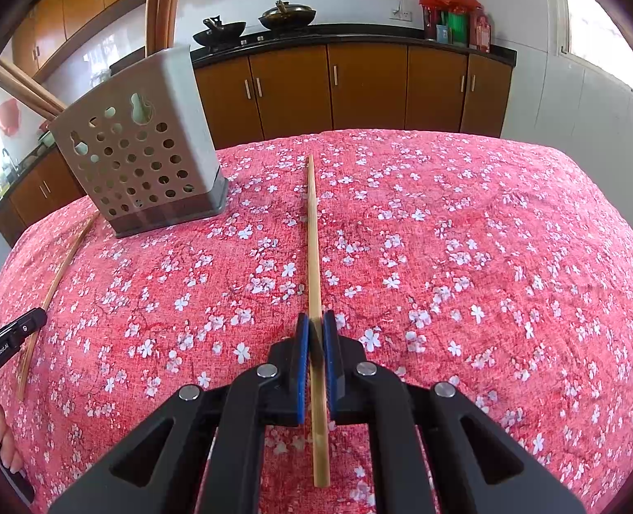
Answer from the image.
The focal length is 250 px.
The surface at (194, 225) sits 20.1 cm from the camera.
The depth at the surface at (357, 85) is 108.5 cm.
The segment joining the surface at (252, 105) and the surface at (380, 254) has a length of 130.3 cm.
